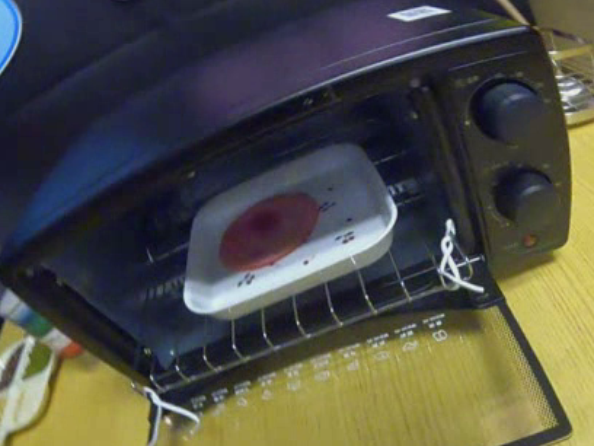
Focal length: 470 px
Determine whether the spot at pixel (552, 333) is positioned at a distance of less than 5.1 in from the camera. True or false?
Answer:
false
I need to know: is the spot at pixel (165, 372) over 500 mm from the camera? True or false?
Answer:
false
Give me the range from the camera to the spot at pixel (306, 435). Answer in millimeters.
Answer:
The spot at pixel (306, 435) sits about 276 mm away.
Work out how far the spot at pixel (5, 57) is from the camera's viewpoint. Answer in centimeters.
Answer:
It's roughly 55.9 cm from the lens.
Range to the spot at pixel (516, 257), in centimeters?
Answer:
Depth: 28.9 cm.
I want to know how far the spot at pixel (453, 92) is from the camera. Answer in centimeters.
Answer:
Depth: 21.5 cm.
